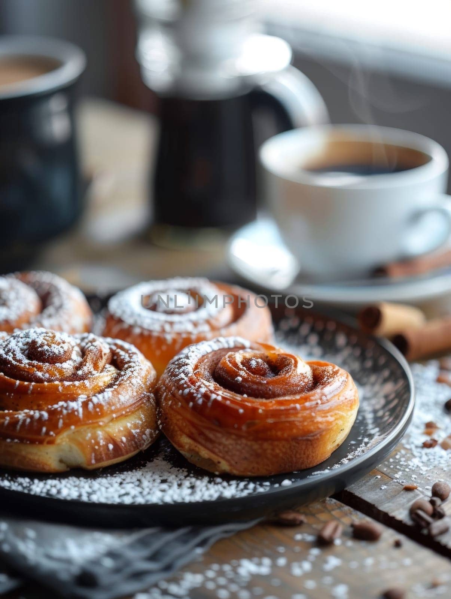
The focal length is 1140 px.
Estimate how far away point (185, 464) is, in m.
0.541
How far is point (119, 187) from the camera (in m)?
0.926
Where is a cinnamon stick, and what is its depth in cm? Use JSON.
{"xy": [390, 319], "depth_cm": 67.1}
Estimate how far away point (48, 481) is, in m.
0.522
